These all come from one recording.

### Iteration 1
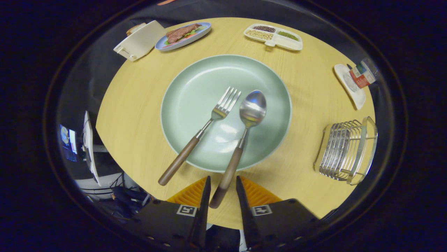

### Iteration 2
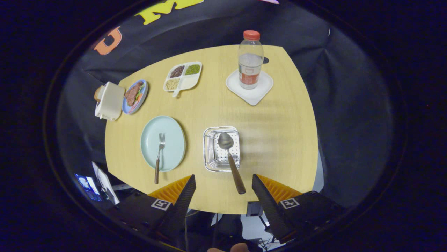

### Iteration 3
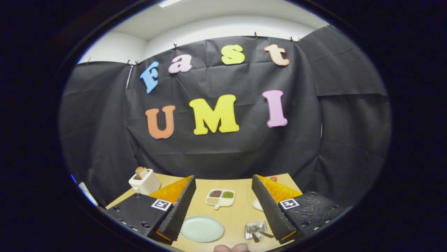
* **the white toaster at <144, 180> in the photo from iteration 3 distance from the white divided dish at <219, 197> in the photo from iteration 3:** 432 mm.
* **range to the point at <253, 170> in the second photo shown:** 279 mm.
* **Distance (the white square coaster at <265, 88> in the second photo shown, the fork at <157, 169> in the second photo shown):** 455 mm.
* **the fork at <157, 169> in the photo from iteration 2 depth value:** 287 mm.
